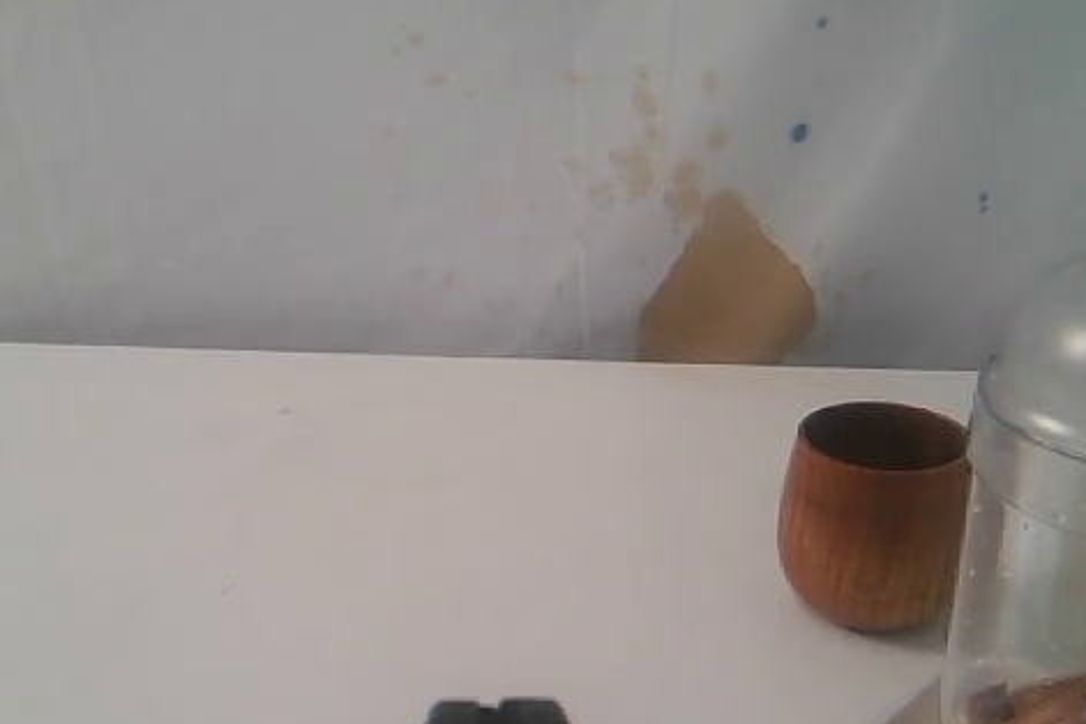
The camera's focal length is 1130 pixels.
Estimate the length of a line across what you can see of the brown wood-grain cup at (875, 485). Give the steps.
Real size ~ 9.7 cm
Opposite edges: (854, 629), (888, 401)
Size in the image = sqrt((888 - 854)**2 + (629 - 401)**2) = 231 px
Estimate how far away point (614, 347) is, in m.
0.76
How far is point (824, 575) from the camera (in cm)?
44.7
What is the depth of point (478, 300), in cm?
74.6
